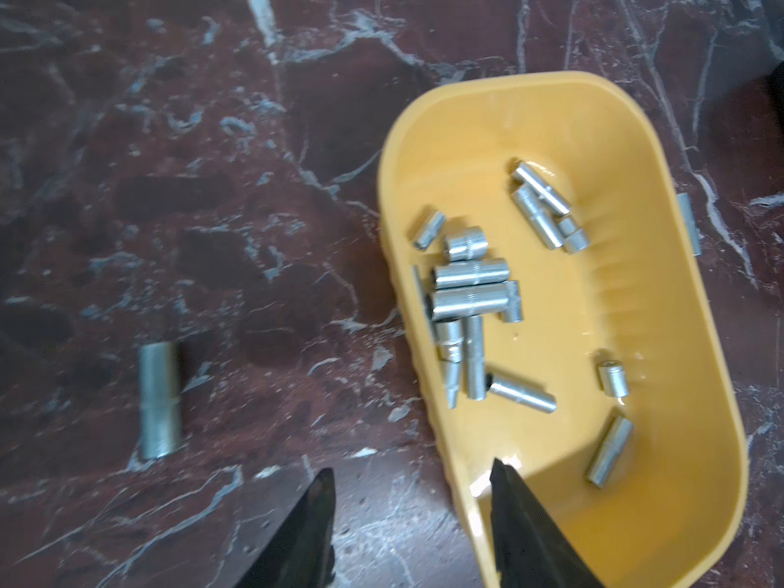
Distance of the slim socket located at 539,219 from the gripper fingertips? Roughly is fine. 178 millimeters
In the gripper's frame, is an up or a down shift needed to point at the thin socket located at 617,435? down
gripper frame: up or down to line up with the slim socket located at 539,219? up
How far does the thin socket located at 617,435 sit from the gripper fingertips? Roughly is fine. 191 millimeters
